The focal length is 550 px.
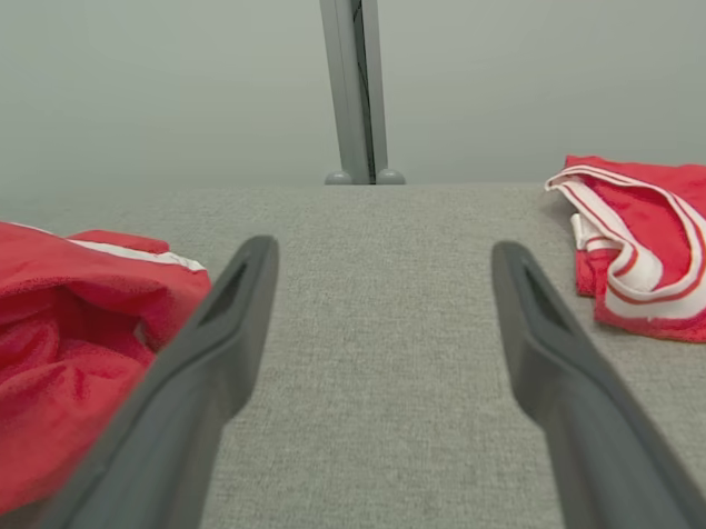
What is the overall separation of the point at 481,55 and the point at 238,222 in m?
0.38

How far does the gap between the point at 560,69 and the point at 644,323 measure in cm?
45.0

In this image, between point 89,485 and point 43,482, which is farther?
point 43,482

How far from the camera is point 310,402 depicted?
9.31 inches

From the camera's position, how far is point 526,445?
8.21 inches

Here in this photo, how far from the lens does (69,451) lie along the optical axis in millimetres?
187

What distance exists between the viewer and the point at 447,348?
0.832 feet

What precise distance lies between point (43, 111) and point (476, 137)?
586mm

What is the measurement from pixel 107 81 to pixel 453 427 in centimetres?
67.8

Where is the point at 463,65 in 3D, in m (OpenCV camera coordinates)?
(0.128, -0.236, 0.616)

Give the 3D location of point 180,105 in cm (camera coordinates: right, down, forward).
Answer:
(-22.5, -21.0, 70.7)

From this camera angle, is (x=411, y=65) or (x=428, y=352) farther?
(x=411, y=65)

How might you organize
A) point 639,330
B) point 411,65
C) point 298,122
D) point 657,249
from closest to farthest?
1. point 639,330
2. point 657,249
3. point 411,65
4. point 298,122

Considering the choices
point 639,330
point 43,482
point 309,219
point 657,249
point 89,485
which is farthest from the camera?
point 309,219

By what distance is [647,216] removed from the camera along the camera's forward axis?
29.6cm

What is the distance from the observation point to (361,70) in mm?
659

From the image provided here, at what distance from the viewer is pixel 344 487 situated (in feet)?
0.67

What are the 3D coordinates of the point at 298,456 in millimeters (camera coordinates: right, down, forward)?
(-21, 74, 217)

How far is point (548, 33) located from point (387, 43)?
184 millimetres

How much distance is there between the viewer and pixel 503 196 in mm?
388

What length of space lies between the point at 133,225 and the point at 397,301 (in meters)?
0.22

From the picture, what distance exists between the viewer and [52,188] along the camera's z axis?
0.82 meters

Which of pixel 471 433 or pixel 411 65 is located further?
pixel 411 65
